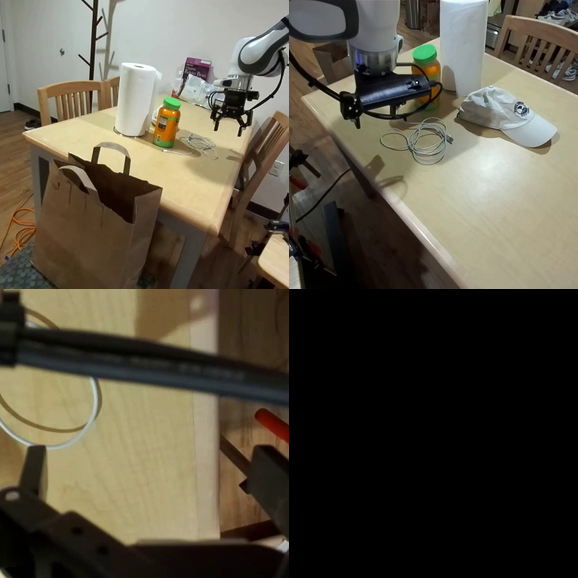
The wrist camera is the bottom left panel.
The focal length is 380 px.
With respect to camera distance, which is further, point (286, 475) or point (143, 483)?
point (143, 483)

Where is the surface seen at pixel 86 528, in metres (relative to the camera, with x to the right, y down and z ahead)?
(-0.014, 0.023, 0.093)

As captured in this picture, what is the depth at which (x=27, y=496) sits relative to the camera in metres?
0.112

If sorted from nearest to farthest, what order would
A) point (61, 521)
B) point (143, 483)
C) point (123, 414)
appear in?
point (61, 521) < point (123, 414) < point (143, 483)

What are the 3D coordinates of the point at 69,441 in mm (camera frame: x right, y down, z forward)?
(-55, 6, 270)

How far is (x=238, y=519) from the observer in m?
1.558

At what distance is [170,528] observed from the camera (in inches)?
13.66

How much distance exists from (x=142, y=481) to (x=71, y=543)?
225mm

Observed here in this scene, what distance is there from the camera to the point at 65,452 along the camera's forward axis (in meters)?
0.277

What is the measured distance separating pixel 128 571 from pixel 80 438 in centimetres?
20.2

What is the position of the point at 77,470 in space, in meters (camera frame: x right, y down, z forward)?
(-0.052, 0.029, 0.287)

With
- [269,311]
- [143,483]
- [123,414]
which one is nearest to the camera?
[123,414]

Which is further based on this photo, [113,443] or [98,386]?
[113,443]

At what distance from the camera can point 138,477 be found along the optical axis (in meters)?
0.308

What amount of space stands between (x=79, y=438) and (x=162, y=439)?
0.211 feet

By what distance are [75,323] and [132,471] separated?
128 mm

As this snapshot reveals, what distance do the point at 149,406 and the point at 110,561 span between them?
0.201 m

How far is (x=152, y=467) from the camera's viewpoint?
306 mm

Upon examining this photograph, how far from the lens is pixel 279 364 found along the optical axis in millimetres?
1291

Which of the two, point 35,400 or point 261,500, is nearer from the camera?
point 261,500

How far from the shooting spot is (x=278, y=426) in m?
0.585

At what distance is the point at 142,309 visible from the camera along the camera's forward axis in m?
0.239
